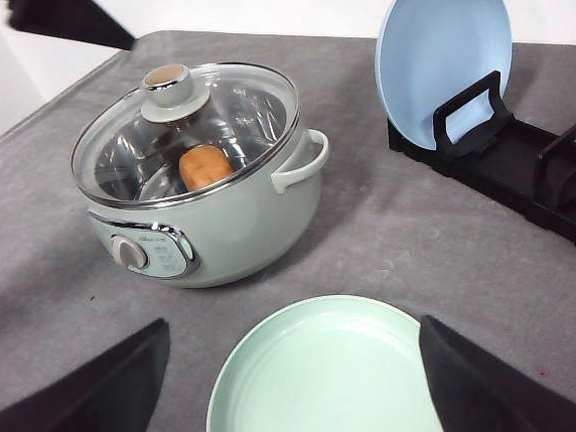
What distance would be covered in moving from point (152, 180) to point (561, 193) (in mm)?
435

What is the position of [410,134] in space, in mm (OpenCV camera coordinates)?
(139, -93, 518)

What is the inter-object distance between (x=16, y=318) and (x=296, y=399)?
34.8 centimetres

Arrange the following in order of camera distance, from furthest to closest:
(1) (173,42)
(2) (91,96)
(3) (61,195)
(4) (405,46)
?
(1) (173,42), (2) (91,96), (3) (61,195), (4) (405,46)

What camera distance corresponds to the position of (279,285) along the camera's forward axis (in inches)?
18.62

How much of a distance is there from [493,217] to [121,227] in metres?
0.371

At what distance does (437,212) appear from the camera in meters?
0.496

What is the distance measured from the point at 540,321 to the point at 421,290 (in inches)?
3.97

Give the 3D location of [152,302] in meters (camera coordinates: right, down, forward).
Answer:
(-0.146, 0.094, 0.494)

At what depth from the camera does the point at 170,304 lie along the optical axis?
48.6 cm

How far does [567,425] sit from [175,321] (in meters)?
0.434

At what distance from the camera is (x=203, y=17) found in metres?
0.995

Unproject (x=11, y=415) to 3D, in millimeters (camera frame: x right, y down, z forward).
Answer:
(-46, 34, 77)

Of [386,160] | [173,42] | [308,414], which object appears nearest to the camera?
[308,414]

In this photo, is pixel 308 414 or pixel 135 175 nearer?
pixel 308 414

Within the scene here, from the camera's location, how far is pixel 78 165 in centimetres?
47.3

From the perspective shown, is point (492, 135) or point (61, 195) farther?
point (61, 195)

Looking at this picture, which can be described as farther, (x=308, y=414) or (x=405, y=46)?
(x=405, y=46)

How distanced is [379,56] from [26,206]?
1.768 feet

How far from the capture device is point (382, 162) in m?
0.576

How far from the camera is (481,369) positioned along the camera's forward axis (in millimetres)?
94

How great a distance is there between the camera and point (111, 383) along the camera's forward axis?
0.090 m

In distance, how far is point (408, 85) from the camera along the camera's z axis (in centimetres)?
52.3
